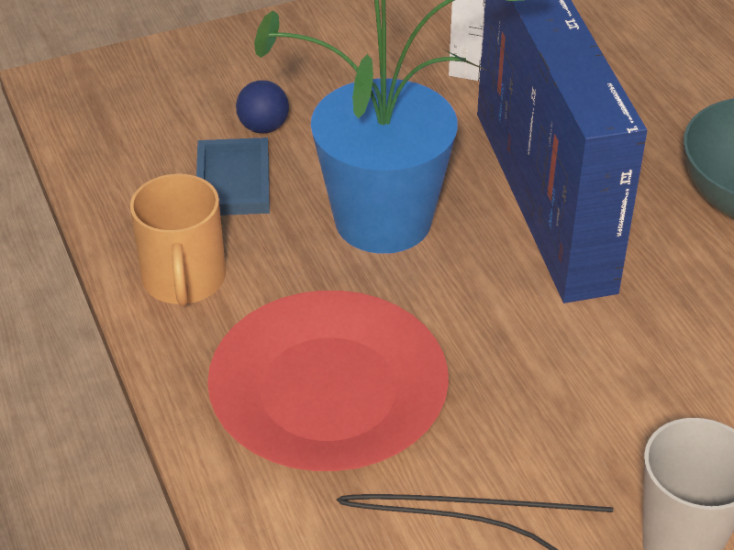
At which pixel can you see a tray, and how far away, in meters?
(237,173), 1.491 meters

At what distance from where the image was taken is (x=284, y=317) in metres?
1.328

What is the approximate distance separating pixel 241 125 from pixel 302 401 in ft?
1.321

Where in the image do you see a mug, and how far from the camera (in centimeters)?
[181,252], 129.5 centimeters

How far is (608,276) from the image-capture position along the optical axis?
1347 mm

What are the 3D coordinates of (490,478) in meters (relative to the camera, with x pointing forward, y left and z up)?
(1.214, -0.105, -0.172)

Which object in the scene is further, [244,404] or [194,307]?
[194,307]

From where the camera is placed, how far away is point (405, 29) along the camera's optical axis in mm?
1680

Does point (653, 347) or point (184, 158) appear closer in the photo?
point (653, 347)

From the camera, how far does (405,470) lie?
1.220m

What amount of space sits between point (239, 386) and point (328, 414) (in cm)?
8.4

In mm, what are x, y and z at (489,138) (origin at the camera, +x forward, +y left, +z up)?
(1529, -131, 145)

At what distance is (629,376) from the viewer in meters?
1.295

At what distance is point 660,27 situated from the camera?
5.517 feet

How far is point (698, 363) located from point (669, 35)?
0.515m

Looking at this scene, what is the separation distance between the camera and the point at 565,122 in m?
1.265

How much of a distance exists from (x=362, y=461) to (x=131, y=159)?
1.584 feet

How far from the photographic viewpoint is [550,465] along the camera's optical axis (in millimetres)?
1223
